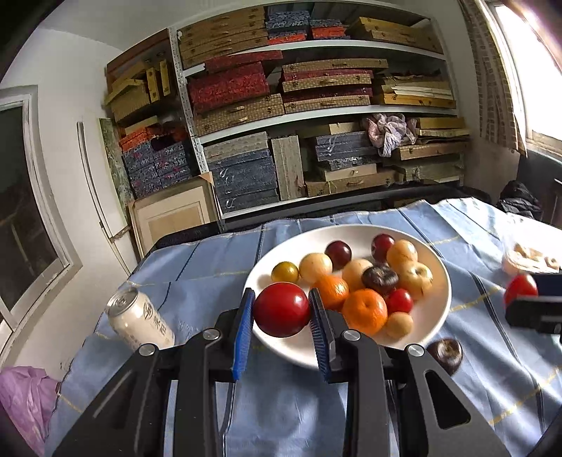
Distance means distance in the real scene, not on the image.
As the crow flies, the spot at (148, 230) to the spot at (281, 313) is one hundred forty-three centimetres.
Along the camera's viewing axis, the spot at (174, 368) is six centimetres out.
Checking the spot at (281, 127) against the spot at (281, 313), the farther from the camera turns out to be the spot at (281, 127).
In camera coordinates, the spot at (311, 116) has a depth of one hundred nine centimetres.
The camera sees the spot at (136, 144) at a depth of one hundred fifteen centimetres.
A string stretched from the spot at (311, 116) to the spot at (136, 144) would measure one hundred nineteen centimetres.
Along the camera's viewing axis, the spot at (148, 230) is one hundred twenty-three centimetres out.
